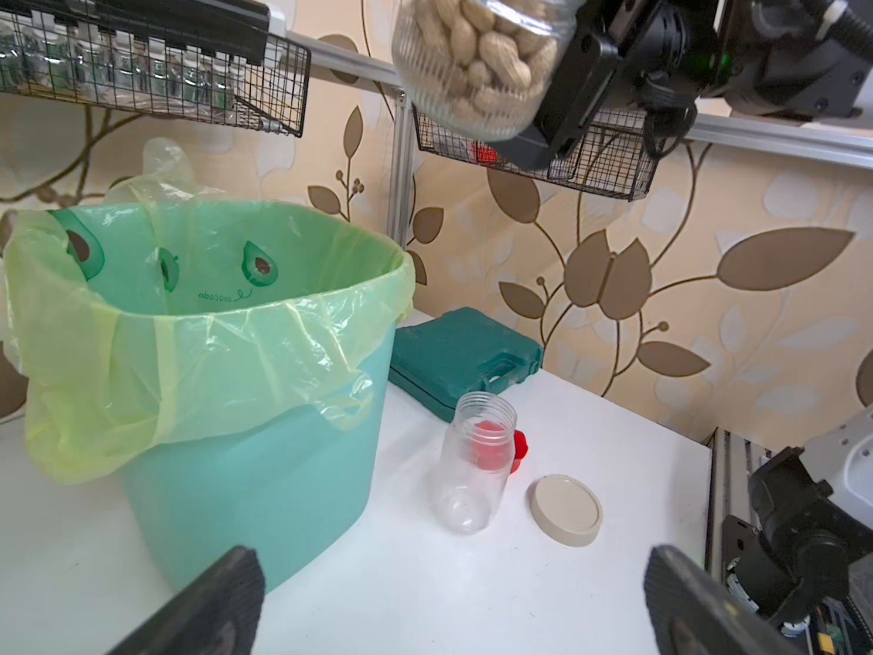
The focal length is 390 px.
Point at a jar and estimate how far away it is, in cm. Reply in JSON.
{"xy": [477, 44], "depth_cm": 18.0}
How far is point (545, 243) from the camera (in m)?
0.75
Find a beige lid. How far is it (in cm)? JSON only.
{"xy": [567, 511], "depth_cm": 44.3}
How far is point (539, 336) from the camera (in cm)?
80.9
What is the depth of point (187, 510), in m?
0.25
